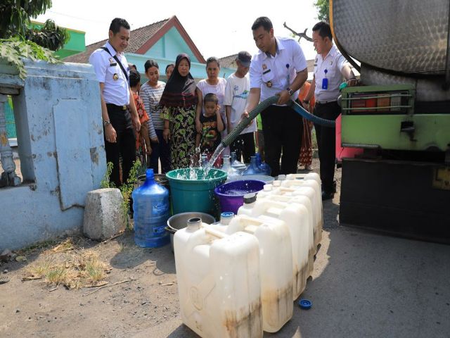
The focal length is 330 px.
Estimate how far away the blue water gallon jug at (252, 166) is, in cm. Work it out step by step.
Opposite edges: (252, 156), (252, 175)
Physical size ≈ 23.0 cm
Size in pixels = 175 − 156 = 19 px
Depth = focal length × physical size / size in pixels = 330 × 23.0 / 19 = 399.5 cm
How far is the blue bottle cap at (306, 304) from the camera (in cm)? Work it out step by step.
Opposite edges: (298, 304), (312, 304)
Physical size ≈ 9.0 cm
Size in pixels = 312 − 298 = 14 px
Depth = focal length × physical size / size in pixels = 330 × 9.0 / 14 = 212.1 cm
